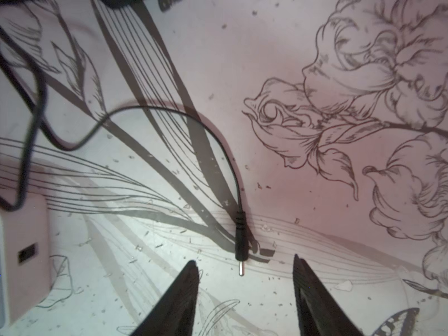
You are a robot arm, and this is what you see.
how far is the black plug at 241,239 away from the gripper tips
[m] Roughly 0.020 m
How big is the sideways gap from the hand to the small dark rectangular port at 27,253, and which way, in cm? Left by 12.1 cm
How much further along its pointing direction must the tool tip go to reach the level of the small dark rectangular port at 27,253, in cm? Roughly 1.3 cm
